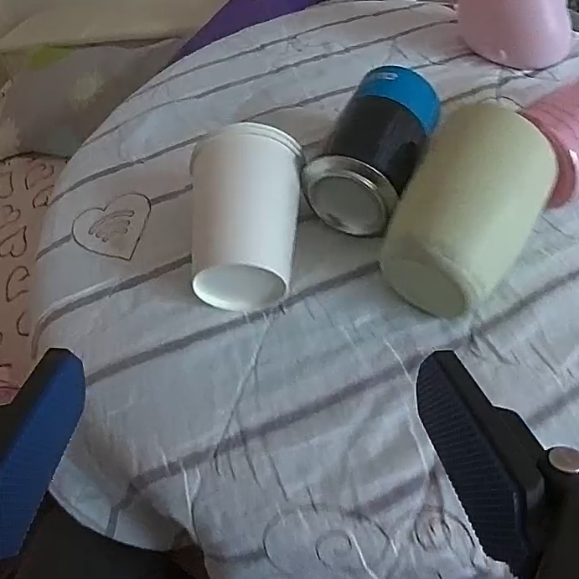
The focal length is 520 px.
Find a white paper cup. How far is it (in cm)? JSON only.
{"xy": [246, 168], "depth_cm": 29.0}
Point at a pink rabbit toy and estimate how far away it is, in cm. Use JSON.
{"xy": [511, 6], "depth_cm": 38.0}
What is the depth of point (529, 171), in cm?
24.9
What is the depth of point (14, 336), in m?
0.880
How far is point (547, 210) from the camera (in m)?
0.293
